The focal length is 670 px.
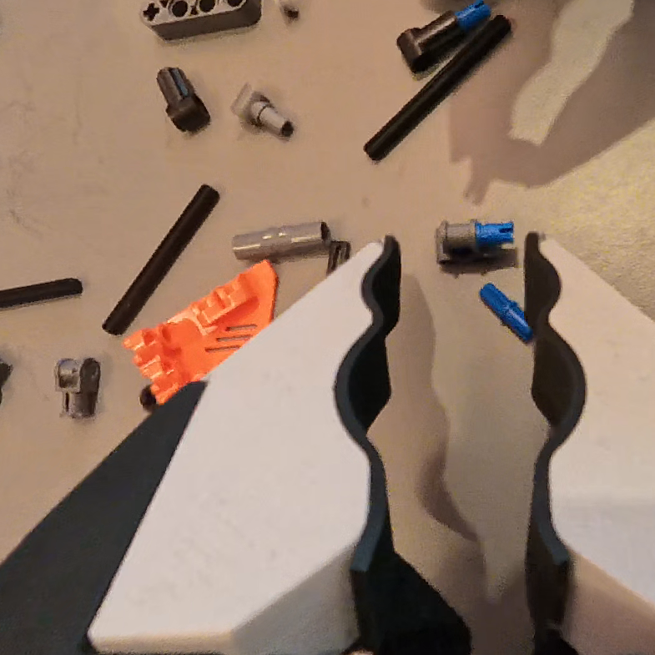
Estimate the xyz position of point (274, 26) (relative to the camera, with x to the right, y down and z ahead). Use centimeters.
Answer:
(-1.2, -8.1, 18.6)

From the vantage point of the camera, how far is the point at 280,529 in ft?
0.25

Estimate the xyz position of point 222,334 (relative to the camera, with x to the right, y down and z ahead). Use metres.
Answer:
(-0.024, 0.001, 0.181)

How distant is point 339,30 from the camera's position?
0.584ft

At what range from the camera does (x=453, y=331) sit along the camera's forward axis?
15.9 centimetres

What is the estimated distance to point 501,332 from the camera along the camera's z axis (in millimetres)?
154

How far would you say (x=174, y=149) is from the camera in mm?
194

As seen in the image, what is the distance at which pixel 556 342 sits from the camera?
3.78 inches

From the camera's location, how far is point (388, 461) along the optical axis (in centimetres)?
16.2

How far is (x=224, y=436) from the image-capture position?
8.9cm

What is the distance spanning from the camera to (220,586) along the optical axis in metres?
0.07
